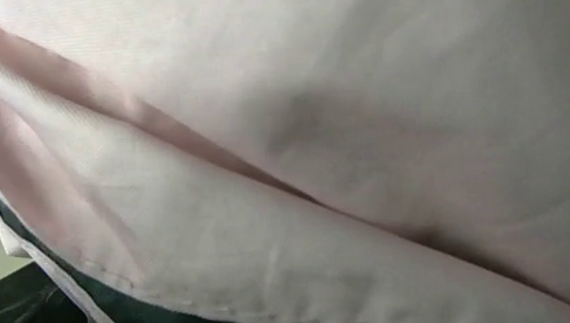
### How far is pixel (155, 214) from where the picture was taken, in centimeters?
7 centimeters

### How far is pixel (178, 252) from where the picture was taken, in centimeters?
7 centimeters

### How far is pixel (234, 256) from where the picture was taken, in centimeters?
7 centimeters

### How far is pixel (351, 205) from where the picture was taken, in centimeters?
7 centimeters

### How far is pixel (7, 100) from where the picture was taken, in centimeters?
7 centimeters

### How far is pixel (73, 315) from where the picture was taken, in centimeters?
9 centimeters

